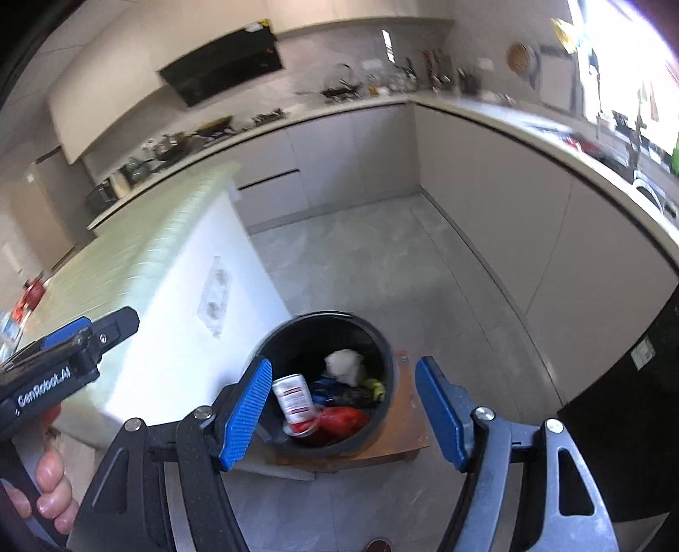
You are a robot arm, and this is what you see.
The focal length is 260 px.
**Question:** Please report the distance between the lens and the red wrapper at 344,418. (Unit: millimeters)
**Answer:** 374 mm

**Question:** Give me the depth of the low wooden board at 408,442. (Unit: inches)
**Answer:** 18.4 in

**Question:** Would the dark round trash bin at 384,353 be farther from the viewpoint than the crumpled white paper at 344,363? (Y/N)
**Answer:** N

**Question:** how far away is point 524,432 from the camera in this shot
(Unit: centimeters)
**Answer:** 6.2 cm

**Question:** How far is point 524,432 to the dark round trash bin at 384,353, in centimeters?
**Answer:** 30.5 cm

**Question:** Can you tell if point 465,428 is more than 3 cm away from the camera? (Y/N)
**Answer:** Y

